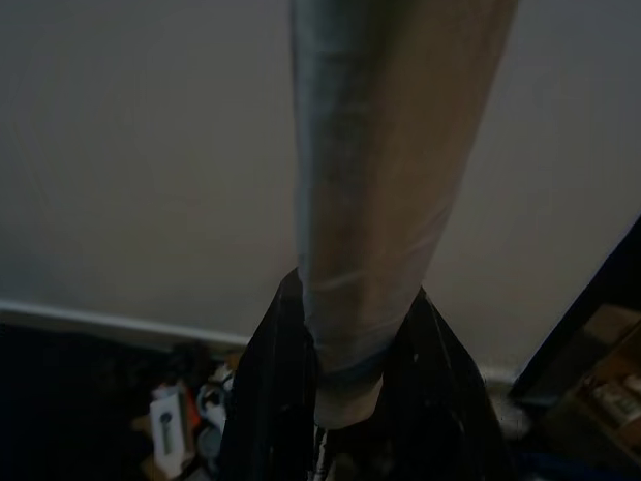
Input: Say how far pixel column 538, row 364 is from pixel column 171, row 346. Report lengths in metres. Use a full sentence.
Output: The distance separating pixel column 538, row 364 and pixel column 171, row 346 is roughly 0.590 metres.
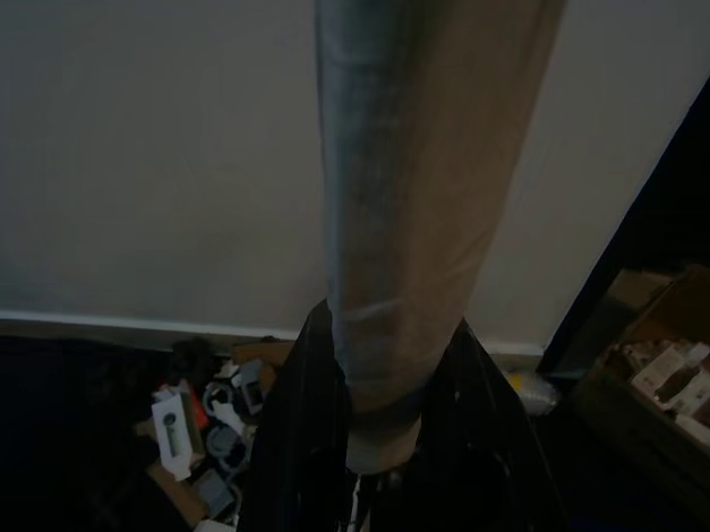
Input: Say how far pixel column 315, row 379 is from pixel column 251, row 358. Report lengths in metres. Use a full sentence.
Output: The distance separating pixel column 315, row 379 and pixel column 251, row 358 is roughly 0.625 metres.
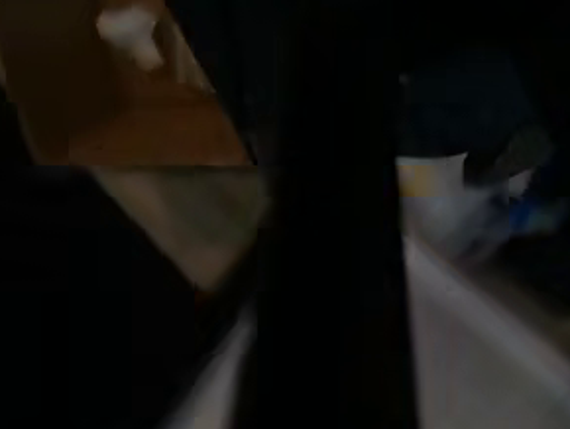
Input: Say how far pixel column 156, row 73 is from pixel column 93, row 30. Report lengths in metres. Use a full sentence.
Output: The distance separating pixel column 156, row 73 and pixel column 93, row 30 is roughly 0.063 metres.
